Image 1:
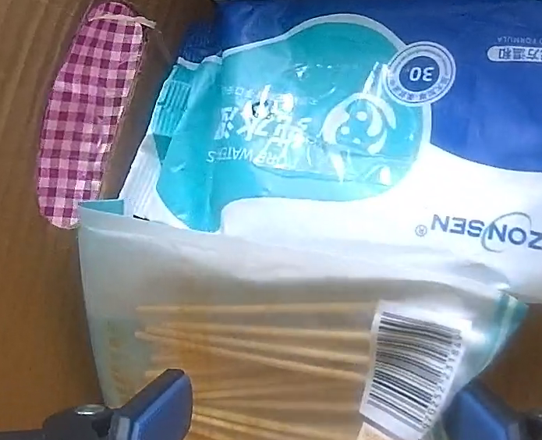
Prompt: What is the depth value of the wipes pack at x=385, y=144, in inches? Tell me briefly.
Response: 6.0 inches from the camera.

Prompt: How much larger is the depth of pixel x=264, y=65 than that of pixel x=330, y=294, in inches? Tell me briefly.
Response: Estimated 1.4 inches.

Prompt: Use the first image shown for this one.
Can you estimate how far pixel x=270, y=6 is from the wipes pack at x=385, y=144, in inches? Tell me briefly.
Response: The distance is about 2.8 inches.

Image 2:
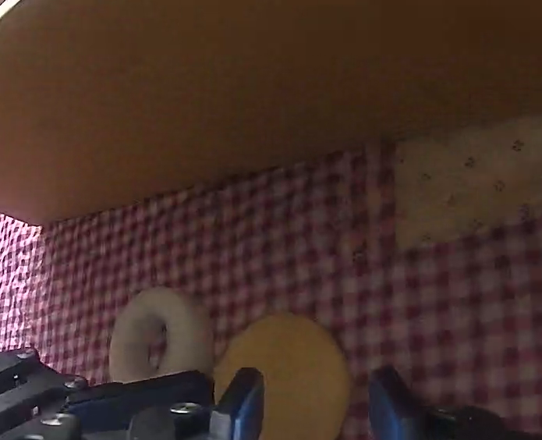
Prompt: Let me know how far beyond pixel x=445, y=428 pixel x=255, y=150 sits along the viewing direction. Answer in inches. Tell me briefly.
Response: About 5.6 inches further away.

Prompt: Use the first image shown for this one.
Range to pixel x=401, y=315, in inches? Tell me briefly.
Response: 5.4 inches.

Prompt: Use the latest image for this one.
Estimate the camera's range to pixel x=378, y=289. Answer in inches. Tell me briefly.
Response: I'd estimate 7.8 inches.

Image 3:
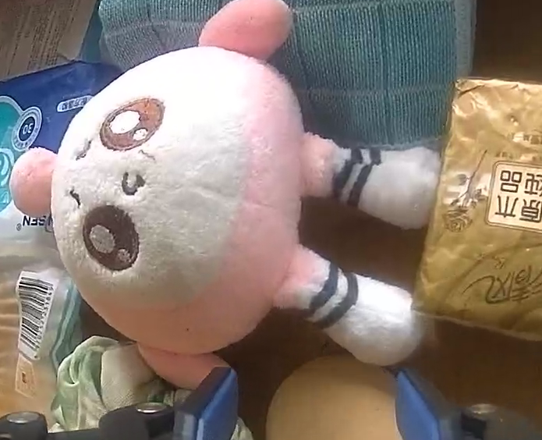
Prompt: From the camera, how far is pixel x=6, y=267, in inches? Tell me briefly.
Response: About 9.5 inches.

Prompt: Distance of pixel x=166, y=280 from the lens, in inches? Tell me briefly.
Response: It's 6.3 inches away.

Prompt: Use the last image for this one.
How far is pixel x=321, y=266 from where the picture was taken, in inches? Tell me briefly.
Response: The camera is 6.9 inches from pixel x=321, y=266.

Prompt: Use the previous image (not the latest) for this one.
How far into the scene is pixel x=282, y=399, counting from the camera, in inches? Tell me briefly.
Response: Pixel x=282, y=399 sits about 8.0 inches away.

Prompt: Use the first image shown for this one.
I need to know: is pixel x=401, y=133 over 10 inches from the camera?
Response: No

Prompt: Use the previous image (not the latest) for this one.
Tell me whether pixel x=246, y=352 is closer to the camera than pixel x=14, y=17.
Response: No

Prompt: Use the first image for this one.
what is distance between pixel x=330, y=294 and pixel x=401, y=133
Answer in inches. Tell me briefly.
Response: 1.8 inches or so.

